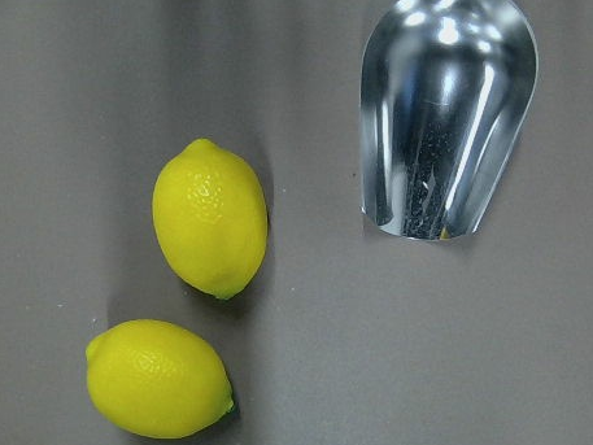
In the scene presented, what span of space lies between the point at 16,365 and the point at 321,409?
0.693 ft

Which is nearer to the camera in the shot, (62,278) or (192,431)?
(192,431)

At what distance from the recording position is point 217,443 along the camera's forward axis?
40.8 centimetres

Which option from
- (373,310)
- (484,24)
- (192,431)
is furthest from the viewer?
(373,310)

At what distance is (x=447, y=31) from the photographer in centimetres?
33.2

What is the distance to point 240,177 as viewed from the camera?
0.346m

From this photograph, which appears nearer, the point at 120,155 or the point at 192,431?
the point at 192,431

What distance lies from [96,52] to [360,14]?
16.9 cm

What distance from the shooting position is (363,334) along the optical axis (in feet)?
1.288

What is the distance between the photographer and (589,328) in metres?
0.378

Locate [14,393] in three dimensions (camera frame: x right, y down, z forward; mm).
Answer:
(-194, 119, 419)

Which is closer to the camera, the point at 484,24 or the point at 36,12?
the point at 484,24

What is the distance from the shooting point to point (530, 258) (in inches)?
14.89

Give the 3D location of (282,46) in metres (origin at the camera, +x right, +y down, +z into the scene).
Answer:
(-0.009, -0.111, 0.385)

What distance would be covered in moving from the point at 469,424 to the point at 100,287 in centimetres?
26.3

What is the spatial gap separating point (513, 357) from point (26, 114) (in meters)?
0.355

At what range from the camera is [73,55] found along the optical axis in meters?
0.399

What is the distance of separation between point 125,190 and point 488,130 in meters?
0.232

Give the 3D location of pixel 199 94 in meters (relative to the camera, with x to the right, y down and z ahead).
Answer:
(-0.062, -0.082, 0.392)

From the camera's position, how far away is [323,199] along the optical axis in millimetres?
390

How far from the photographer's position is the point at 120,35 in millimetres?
395

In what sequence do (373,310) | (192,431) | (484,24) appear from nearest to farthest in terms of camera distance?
1. (484,24)
2. (192,431)
3. (373,310)

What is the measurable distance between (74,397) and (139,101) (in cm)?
20.5
